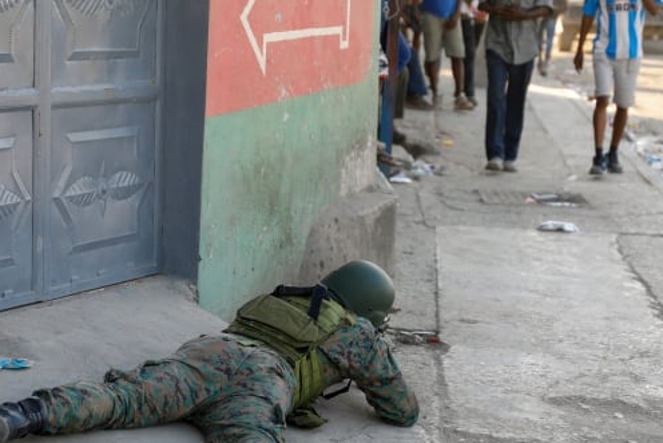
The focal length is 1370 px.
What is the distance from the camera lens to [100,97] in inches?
193

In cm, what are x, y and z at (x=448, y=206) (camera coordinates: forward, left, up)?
(943, -80, 10)

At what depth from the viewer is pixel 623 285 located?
722 cm

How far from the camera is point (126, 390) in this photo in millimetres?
3899

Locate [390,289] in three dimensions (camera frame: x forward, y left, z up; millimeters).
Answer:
(4964, -215, -247)

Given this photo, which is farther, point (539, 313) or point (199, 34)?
point (539, 313)

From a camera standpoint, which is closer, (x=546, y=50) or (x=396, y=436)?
(x=396, y=436)

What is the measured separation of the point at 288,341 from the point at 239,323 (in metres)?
0.20

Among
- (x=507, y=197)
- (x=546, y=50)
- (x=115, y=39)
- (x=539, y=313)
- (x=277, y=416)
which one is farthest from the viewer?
(x=546, y=50)

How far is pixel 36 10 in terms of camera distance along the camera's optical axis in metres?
4.57

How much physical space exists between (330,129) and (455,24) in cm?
765

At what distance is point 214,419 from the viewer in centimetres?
396

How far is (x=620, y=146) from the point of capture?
12.9 m

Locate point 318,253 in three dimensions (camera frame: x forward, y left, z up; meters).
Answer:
(6.31, 0.06, -0.15)

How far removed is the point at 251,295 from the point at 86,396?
1.98 m

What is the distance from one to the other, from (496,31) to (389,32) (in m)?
1.77

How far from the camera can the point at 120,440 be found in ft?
12.5

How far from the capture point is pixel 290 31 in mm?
5901

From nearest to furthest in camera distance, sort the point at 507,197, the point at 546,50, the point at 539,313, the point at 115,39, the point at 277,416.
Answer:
the point at 277,416 < the point at 115,39 < the point at 539,313 < the point at 507,197 < the point at 546,50

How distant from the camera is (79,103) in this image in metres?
4.81

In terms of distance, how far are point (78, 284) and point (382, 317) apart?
1.10 m

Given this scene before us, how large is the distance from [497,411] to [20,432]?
2044 millimetres

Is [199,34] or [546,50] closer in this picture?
[199,34]
